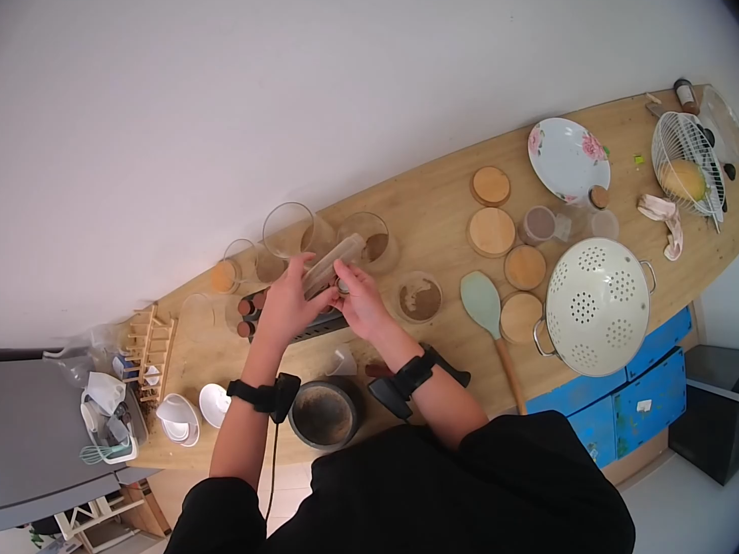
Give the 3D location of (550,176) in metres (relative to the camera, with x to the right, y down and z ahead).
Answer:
(0.390, -0.214, 0.554)

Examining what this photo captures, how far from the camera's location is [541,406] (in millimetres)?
900

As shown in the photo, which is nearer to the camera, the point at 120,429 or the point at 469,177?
the point at 469,177

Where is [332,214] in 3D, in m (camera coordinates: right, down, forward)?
(-0.077, -0.133, 0.641)

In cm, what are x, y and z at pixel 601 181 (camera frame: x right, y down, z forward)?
(50.9, -20.7, 51.1)

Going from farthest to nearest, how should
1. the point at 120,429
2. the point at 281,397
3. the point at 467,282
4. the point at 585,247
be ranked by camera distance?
the point at 120,429, the point at 467,282, the point at 585,247, the point at 281,397

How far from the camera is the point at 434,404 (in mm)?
365

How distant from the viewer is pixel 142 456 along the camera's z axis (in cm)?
74.1

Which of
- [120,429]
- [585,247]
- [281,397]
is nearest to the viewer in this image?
[281,397]

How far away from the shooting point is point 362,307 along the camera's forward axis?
41.6cm

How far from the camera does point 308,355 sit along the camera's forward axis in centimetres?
63.6

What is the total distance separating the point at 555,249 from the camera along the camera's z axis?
0.53 m

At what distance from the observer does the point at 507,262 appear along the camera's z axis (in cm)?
55.3

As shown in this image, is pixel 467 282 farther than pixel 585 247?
Yes

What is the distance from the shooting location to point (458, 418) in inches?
13.71

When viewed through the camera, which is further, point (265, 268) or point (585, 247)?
point (265, 268)

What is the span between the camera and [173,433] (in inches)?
24.36

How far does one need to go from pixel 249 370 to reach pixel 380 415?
0.29 metres

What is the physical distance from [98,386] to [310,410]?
28.71 inches

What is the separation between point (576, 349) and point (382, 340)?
0.36m

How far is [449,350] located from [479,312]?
0.304 feet

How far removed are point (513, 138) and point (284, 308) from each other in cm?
59.3

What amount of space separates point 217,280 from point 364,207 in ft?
1.27
